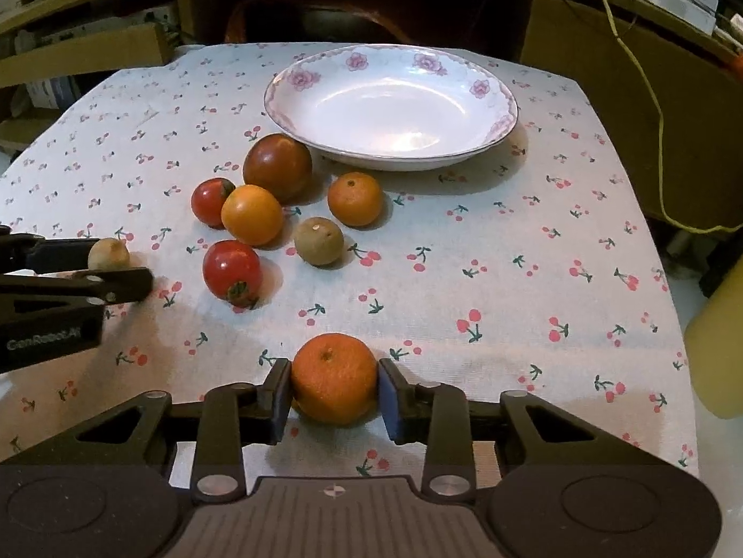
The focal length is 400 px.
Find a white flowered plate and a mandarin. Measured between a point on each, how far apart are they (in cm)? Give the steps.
White flowered plate: pixel (389, 109), depth ≈ 29.3 cm
Mandarin: pixel (333, 377), depth ≈ 13.6 cm
Offset across the image ≈ 17.1 cm
Depth offset = 29.3 − 13.6 = 15.7 cm
Total distance = √(offset across the image² + depth offset²) = √(17.1² + 15.7²) = 23.2 cm
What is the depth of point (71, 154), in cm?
30.5
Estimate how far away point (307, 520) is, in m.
0.05
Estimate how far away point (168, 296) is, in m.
0.20
